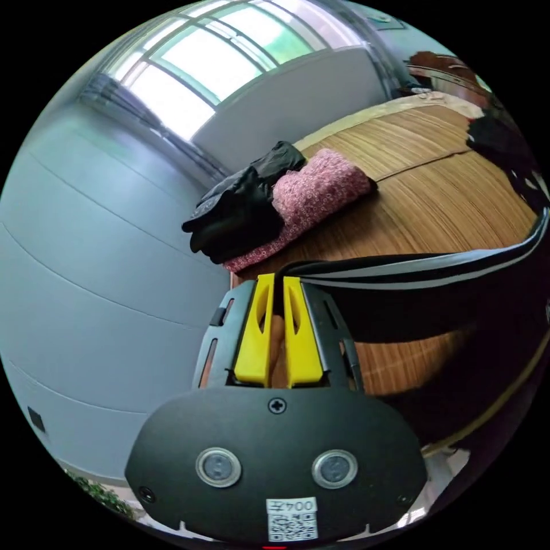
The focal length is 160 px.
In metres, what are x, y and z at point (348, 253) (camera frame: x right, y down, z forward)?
(0.237, -0.089, 0.501)

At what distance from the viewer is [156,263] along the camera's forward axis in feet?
3.630

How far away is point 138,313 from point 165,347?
30.5 centimetres

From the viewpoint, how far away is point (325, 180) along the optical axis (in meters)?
0.487

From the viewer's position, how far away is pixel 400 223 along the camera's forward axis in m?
0.421

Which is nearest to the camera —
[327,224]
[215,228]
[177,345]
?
[215,228]

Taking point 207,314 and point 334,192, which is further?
point 207,314

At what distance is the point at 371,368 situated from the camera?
334 mm

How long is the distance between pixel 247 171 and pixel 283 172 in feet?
0.935

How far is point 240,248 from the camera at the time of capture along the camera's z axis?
0.588 meters

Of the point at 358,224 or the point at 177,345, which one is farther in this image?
the point at 177,345

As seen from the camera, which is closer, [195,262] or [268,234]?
[268,234]

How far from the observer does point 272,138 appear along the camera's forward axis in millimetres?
1620

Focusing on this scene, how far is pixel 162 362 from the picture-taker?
0.860m

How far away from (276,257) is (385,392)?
0.601 meters

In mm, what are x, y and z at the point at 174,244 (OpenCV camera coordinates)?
(-966, -341, 1332)

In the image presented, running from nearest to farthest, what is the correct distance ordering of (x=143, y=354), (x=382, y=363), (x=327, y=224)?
(x=382, y=363) < (x=327, y=224) < (x=143, y=354)

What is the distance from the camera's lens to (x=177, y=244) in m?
1.366

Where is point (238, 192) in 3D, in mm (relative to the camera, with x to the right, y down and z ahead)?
(-119, -273, 450)

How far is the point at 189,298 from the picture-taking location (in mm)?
1281

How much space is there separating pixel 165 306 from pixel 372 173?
1.529m

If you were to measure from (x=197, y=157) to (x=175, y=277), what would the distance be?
5.511ft

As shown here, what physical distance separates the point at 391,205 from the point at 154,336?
1482mm
